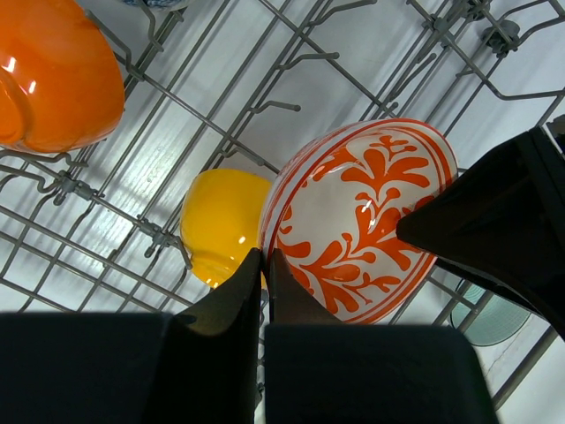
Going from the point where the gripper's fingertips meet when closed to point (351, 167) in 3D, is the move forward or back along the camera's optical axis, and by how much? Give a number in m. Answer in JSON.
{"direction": "forward", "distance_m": 0.040}

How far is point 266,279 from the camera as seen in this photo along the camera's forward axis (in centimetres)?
10.6

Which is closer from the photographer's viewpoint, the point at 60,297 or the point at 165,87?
the point at 165,87

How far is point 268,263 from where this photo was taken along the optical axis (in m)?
0.130

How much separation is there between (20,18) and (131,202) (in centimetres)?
17.5

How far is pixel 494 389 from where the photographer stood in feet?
1.609

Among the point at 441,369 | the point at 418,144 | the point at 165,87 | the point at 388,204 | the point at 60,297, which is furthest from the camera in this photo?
the point at 60,297

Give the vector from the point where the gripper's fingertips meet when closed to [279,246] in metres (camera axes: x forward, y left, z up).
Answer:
(0.038, -0.005, 0.000)

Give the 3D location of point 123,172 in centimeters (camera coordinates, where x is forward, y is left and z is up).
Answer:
(32.1, 14.7, 3.9)

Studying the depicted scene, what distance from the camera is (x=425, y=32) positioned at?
0.338m

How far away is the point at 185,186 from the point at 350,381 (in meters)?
0.322

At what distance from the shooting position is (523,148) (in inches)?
5.60

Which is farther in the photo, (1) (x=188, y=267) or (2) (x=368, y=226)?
(1) (x=188, y=267)

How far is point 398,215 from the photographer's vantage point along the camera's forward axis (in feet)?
0.665

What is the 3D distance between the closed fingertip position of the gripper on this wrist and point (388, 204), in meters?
0.089

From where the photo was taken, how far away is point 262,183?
0.241 m

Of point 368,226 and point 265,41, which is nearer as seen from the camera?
point 368,226

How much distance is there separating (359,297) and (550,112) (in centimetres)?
26.2

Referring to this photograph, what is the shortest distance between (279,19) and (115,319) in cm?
33.6

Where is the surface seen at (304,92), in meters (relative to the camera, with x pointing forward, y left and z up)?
(0.338, -0.022, 0.119)

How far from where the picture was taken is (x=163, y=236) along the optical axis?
0.308m

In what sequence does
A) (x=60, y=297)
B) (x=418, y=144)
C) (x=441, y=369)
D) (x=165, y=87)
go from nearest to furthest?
(x=441, y=369)
(x=418, y=144)
(x=165, y=87)
(x=60, y=297)

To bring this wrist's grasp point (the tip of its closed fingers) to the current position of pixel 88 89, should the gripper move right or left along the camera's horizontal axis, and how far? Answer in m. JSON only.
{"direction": "left", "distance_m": 0.110}

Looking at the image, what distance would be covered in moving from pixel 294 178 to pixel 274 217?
1.8cm

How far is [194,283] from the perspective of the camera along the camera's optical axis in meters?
0.358

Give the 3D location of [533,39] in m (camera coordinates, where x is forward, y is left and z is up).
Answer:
(0.376, -0.277, 0.192)

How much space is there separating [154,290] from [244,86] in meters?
0.218
